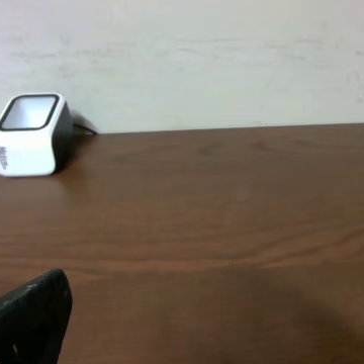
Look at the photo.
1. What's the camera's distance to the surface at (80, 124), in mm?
613 mm
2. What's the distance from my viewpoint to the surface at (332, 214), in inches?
14.0 in
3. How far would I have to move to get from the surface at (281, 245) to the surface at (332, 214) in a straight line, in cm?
8.1 cm
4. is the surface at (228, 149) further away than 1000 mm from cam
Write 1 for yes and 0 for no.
0
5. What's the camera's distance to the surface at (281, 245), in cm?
32.7 cm
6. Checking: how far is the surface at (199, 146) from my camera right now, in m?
0.535 m
